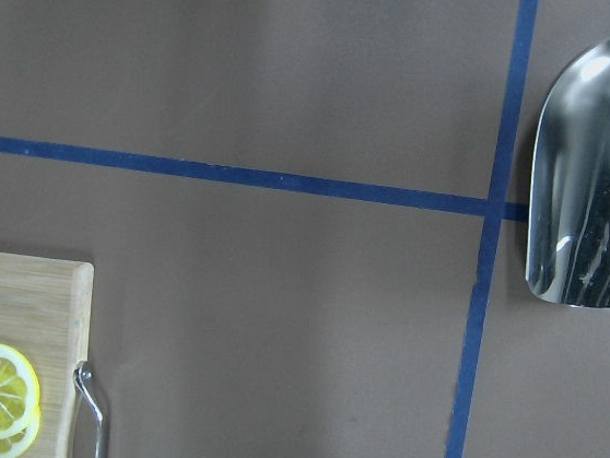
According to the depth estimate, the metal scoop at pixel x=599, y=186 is 27 centimeters from the camera.
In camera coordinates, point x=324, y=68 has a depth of 30 centimeters.
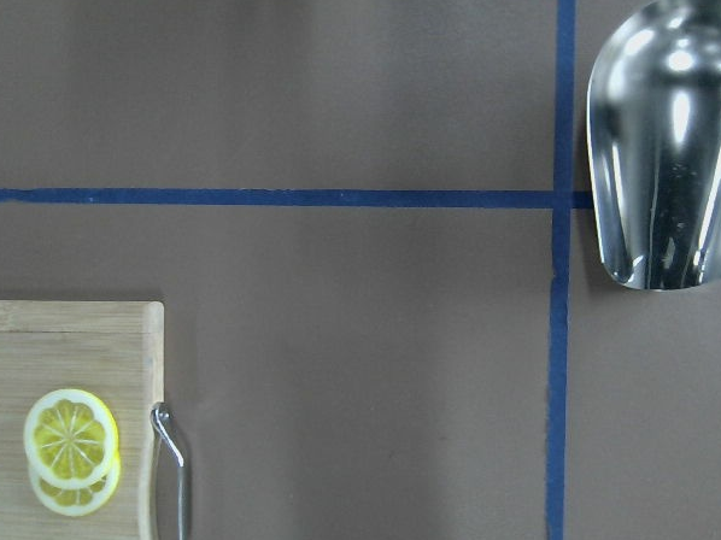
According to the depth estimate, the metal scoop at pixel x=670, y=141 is 28 centimeters from the camera.
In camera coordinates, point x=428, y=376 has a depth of 33 centimeters.
